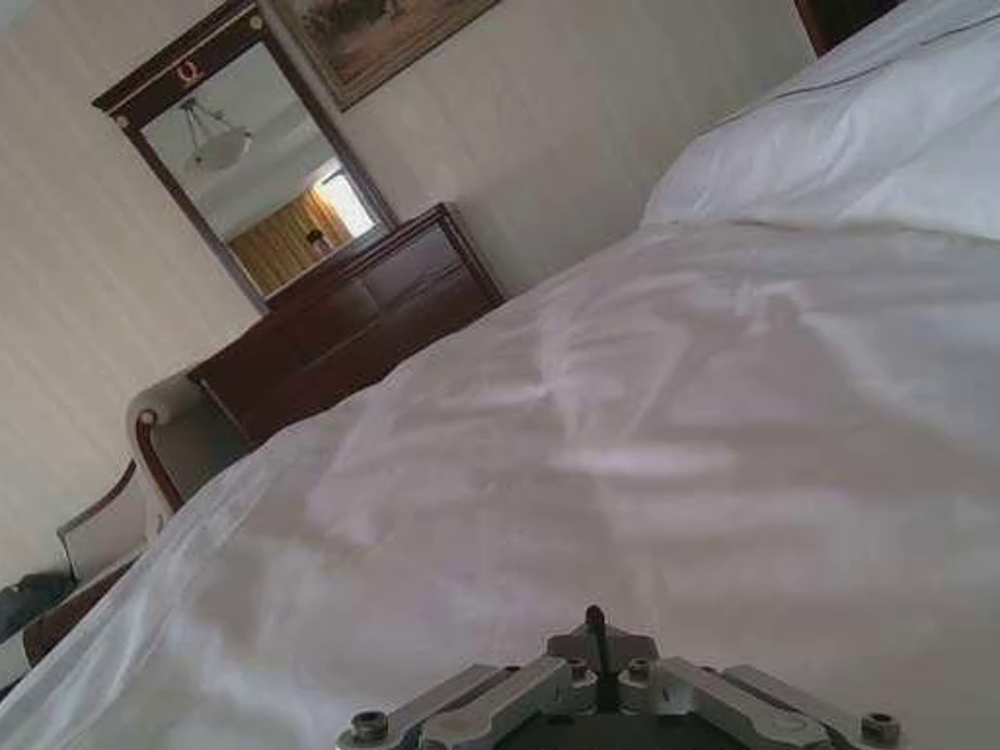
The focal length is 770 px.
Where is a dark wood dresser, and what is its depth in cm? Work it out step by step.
Pixel: (367, 332)
Endpoints: (217, 404), (471, 249)
Apparent size = sqrt((471 - 217)^2 + (404 - 249)^2) = 298 px
True size ≈ 114.6 cm
Depth = focal length * true size / apparent size = 770 * 114.6 / 298 = 296.1 cm
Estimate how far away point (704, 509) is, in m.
0.34
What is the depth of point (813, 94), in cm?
75.8
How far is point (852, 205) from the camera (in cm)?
58.8
